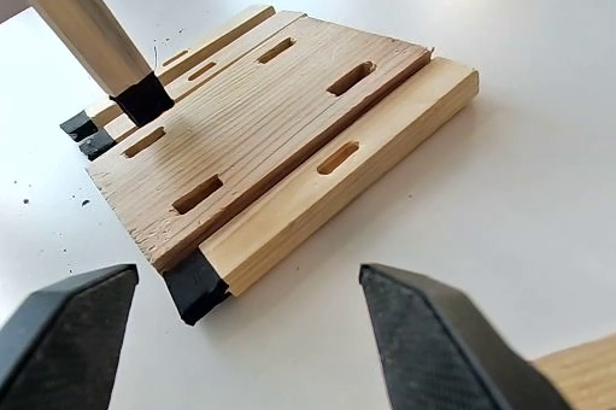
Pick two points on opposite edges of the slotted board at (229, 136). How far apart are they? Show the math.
Real size ≈ 21.8 cm
Edges: (123, 222), (362, 31)
Apparent size = sqrt((362 - 123)^2 + (222 - 31)^2) = 306 px
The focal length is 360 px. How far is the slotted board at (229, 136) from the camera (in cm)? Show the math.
Depth = focal length * real size / apparent size = 360 * 21.8 / 306 = 25.6 cm
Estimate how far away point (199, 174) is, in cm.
23.0
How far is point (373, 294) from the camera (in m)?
0.093
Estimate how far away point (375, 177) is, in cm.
20.9
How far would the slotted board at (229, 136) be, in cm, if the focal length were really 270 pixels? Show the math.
Depth = focal length * real size / apparent size = 270 * 21.8 / 306 = 19.2 cm
